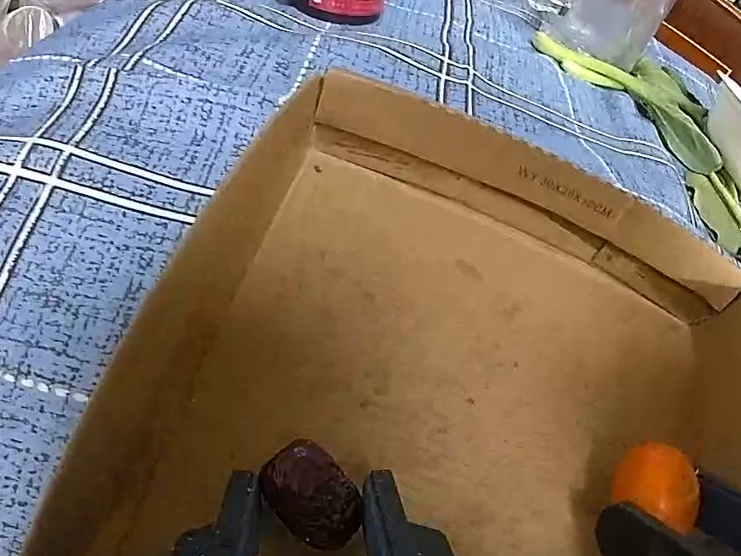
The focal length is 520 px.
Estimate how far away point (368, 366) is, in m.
0.155
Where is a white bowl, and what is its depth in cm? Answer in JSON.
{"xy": [734, 130], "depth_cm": 25.4}
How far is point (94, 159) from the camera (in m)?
0.168
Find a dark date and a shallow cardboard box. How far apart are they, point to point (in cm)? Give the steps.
Dark date: at (303, 483), depth: about 11.6 cm
Shallow cardboard box: at (397, 286), depth: about 17.1 cm
Gap across the image: about 6.0 cm
Depth gap = 17.1 - 11.6 = 5.5 cm
Straight-line distance = sqrt(gap across the image^2 + depth gap^2) = sqrt(6.0^2 + 5.5^2) = 8.1 cm
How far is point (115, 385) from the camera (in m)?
0.104
